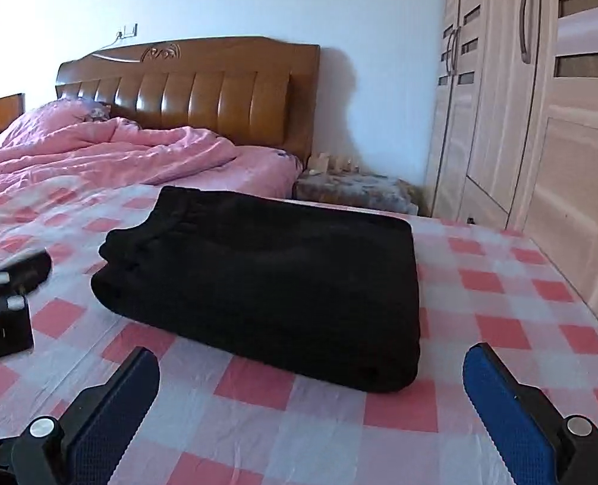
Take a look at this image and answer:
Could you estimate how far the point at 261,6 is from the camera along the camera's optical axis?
5.511 ft

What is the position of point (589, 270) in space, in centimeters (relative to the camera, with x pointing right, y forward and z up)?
(40.3, 39.4, -3.8)

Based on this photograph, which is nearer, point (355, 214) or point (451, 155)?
point (355, 214)

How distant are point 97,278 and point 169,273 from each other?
0.361ft

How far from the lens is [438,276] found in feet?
1.470

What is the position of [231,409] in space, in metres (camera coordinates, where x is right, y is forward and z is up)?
(-0.051, 0.253, -0.125)

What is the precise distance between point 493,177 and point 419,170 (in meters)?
1.059

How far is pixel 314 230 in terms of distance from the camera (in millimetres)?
420

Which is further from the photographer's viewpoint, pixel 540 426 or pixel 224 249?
pixel 224 249

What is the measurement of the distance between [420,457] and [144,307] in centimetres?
27.3

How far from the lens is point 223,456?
0.702ft

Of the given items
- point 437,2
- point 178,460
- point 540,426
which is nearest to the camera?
point 540,426

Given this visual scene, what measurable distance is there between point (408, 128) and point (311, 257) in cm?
167.4

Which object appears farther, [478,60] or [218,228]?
[478,60]

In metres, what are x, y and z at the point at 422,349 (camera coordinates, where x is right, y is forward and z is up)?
(0.115, 0.321, -0.101)

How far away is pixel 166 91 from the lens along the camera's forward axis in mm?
1796

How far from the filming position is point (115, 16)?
5.949ft

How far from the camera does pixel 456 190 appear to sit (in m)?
1.180

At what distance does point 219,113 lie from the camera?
1761mm

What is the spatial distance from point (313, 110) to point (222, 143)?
0.544 metres

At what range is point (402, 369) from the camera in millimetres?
252

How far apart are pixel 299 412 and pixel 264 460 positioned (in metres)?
0.051

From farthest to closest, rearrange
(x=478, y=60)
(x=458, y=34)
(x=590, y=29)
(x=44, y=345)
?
(x=458, y=34) → (x=478, y=60) → (x=590, y=29) → (x=44, y=345)
